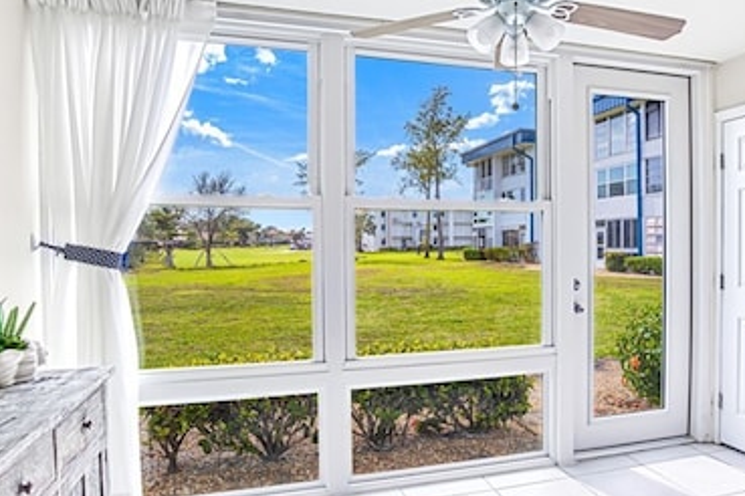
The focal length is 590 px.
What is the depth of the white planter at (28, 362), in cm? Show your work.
Endpoints: (38, 341), (23, 383)
Physical size: about 14.3 cm
Apparent size = sqrt((38 - 23)^2 + (383 - 341)^2) = 45 px
Distance = focal length * physical size / apparent size = 590 * 14.3 / 45 = 187.5 cm
